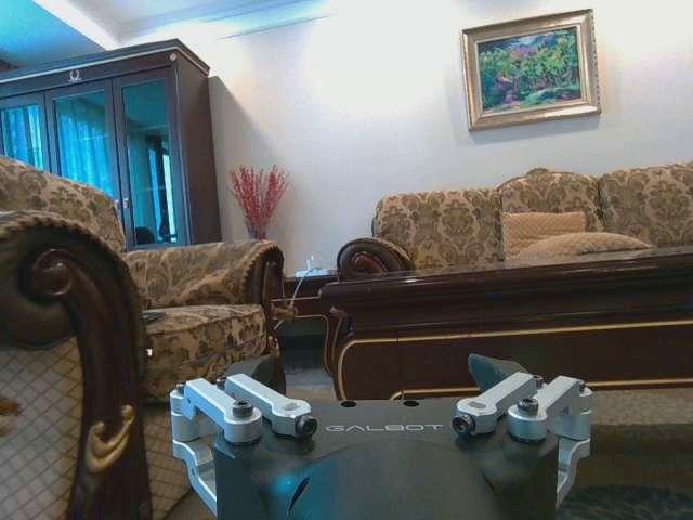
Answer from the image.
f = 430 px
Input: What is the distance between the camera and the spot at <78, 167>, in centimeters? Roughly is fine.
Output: roughly 296 centimeters
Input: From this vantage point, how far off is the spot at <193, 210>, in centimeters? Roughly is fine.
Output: roughly 283 centimeters
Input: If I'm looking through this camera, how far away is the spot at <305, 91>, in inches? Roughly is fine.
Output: roughly 120 inches
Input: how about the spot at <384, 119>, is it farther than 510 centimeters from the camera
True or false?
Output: false
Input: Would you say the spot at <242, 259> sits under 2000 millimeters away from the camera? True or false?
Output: true
